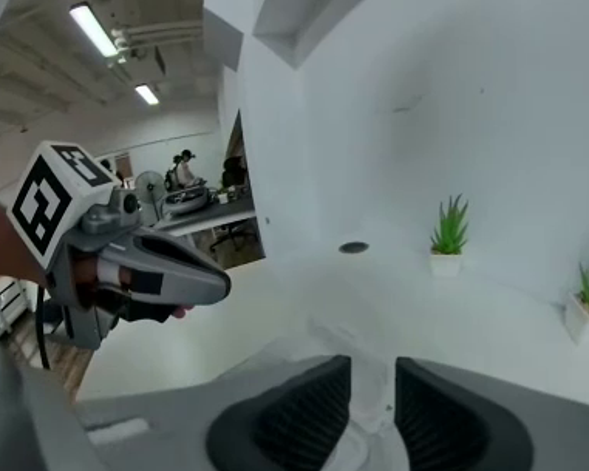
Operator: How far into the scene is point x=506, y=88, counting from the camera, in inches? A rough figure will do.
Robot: 7 in.
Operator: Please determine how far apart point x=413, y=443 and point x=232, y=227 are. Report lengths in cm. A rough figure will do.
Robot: 356 cm.
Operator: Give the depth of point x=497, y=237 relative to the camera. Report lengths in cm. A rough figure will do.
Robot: 24 cm.
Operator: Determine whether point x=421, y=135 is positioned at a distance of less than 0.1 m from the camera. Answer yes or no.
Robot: No.
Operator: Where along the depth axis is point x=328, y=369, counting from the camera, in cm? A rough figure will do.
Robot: 9 cm.
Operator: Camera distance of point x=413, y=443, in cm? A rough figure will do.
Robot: 7 cm.
